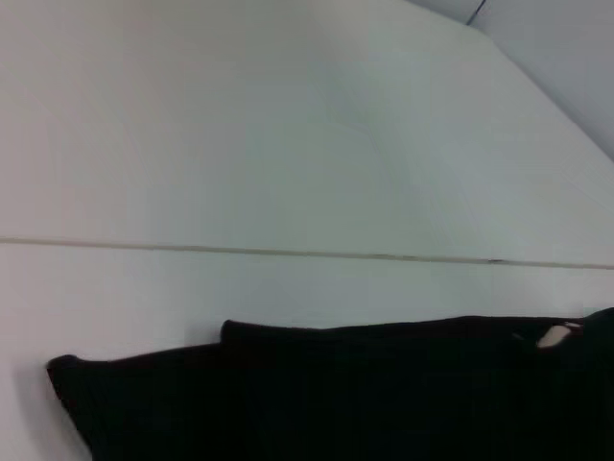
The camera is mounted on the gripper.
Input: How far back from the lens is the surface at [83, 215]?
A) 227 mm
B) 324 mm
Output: B
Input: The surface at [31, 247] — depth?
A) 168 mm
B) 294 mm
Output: B
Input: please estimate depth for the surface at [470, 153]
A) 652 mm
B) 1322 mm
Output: A
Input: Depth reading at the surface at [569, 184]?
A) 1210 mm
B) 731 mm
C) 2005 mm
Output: B
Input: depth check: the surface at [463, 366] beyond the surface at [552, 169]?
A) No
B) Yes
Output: A
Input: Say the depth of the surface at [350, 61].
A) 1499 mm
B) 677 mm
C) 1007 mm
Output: B
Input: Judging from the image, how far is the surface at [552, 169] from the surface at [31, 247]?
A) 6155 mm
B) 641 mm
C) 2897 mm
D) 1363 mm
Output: B
